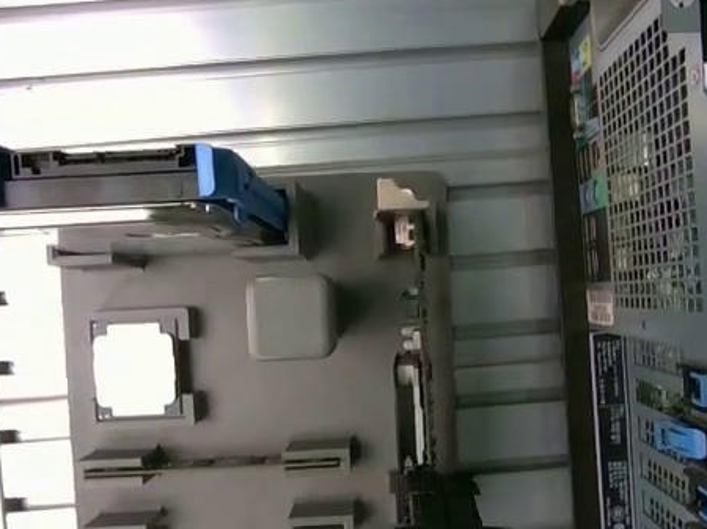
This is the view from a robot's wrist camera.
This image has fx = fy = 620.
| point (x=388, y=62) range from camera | 355 mm |
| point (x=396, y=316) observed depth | 342 mm |
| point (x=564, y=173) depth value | 329 mm |
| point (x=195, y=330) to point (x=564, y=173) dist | 218 mm |
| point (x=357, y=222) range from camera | 346 mm |
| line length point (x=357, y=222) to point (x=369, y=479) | 143 mm |
